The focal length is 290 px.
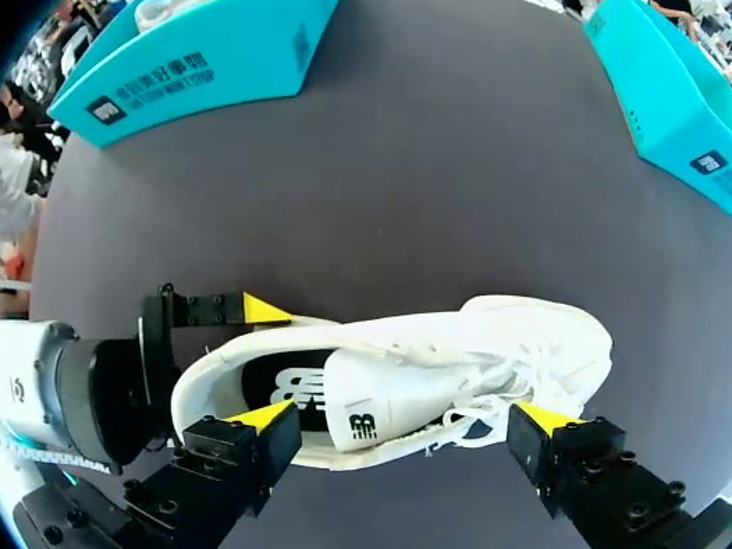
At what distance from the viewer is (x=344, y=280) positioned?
0.747 feet

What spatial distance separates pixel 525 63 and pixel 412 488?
1.568ft

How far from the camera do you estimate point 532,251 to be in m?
0.22

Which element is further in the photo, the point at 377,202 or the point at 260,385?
the point at 377,202

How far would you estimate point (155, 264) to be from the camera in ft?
0.80

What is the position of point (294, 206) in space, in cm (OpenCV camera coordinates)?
(-6.1, -5.7, 24.0)

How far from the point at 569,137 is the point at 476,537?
43.2 centimetres

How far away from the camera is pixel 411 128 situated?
0.24 meters

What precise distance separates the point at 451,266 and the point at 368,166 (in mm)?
111

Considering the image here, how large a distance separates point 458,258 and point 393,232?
0.06 meters

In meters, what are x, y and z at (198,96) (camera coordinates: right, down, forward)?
(-0.191, -0.197, 0.240)

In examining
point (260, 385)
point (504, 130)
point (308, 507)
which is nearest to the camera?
point (260, 385)

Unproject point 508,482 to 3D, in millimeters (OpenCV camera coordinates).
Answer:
(125, 189, 193)

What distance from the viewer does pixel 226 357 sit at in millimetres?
130

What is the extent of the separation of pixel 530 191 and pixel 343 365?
0.22m

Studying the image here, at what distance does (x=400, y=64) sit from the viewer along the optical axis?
0.845 ft

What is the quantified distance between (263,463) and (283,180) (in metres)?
0.22

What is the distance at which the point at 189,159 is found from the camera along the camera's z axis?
0.846ft

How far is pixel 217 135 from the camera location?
259mm

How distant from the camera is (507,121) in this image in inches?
9.47

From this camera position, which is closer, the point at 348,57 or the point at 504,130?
the point at 504,130

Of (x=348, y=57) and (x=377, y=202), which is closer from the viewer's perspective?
(x=377, y=202)

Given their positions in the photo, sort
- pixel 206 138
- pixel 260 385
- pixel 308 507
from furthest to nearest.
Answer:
pixel 206 138
pixel 308 507
pixel 260 385
